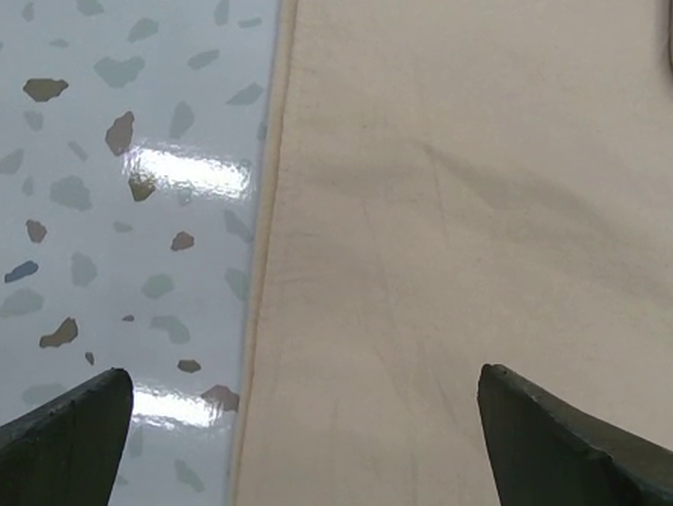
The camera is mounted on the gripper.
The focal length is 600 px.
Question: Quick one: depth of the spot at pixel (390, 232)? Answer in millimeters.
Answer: Looks like 282 millimeters.

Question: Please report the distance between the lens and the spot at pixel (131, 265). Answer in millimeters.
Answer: I'd estimate 276 millimeters.

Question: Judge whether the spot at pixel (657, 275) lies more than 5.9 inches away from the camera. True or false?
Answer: true

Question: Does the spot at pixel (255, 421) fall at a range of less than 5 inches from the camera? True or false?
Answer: false

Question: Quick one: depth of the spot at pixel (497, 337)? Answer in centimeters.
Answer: About 28.4 centimeters.

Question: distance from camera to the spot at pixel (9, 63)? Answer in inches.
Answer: It's 10.8 inches away.

